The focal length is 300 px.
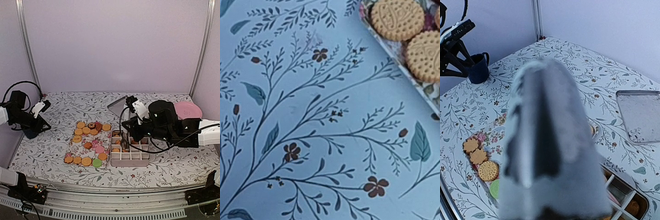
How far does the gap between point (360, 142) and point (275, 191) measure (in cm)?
8.4

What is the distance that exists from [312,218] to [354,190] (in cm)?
4.3

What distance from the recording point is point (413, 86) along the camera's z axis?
0.802 feet

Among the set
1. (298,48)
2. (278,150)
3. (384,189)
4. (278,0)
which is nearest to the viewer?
(384,189)

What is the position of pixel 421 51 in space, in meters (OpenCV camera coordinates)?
(0.076, -0.050, 0.236)

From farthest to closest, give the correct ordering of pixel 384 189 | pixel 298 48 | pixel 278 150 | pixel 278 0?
pixel 278 0 > pixel 298 48 > pixel 278 150 > pixel 384 189

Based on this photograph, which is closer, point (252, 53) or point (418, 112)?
point (418, 112)

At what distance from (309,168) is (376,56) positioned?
11.3 cm

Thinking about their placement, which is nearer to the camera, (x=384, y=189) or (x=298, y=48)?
(x=384, y=189)

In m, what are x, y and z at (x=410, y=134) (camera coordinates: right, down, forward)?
(0.065, 0.020, 0.234)

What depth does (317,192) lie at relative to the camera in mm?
236

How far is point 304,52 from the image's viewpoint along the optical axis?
0.272m

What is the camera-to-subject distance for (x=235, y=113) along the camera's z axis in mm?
268

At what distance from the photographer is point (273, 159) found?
0.250m

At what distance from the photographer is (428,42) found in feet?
0.779

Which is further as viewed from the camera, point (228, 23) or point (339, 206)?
point (228, 23)

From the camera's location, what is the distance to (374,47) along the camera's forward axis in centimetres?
26.1

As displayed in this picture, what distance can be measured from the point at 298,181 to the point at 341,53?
0.389ft

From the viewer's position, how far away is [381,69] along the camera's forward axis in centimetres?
25.4

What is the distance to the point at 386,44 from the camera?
251 mm

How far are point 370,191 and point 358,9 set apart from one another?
0.517ft

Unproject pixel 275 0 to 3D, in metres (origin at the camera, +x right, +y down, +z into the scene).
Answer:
(-0.060, -0.114, 0.295)

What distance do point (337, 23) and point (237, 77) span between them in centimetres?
10.9
